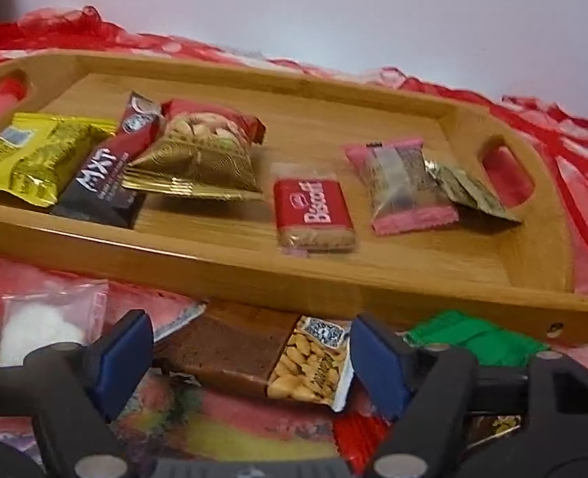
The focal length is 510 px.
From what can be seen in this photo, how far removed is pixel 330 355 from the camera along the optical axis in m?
0.182

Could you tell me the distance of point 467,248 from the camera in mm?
252

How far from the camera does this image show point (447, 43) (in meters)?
0.613

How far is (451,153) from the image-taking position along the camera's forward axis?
13.90 inches

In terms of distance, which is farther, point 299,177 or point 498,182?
point 498,182

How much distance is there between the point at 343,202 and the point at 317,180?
0.075ft

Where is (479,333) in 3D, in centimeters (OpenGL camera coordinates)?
(6.8, -3.5, -17.8)

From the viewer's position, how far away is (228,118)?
0.259 metres

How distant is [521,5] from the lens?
0.568m

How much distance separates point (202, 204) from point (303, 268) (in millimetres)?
80

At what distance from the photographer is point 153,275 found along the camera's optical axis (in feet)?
0.645

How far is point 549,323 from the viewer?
19.9 cm

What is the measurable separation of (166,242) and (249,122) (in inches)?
4.39

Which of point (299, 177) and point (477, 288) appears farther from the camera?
point (299, 177)

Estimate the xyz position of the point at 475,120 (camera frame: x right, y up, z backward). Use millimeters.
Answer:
(137, 86, -362)

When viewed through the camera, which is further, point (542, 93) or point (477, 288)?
point (542, 93)

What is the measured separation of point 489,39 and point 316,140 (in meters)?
0.404

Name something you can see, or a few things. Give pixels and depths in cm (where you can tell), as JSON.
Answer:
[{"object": "green packet", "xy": [471, 339]}, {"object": "brown peanut bar", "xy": [259, 358], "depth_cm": 17.8}, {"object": "wooden tray", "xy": [396, 290], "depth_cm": 19.2}]
